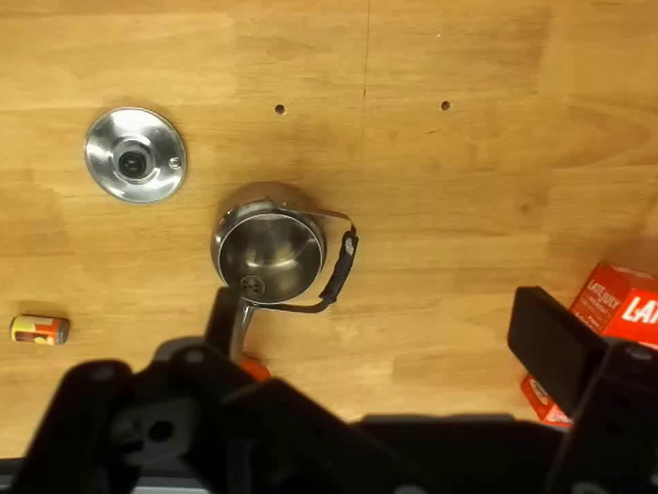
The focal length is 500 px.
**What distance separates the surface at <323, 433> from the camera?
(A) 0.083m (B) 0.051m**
(A) 0.083m

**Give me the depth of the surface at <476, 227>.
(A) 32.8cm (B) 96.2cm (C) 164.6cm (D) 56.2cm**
(D) 56.2cm

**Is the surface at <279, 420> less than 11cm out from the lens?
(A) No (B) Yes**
(B) Yes

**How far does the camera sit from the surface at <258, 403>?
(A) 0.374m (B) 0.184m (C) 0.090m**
(C) 0.090m

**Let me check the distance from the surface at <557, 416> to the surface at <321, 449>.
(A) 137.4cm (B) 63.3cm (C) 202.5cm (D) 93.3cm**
(B) 63.3cm

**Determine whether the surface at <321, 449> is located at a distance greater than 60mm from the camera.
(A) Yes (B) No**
(A) Yes

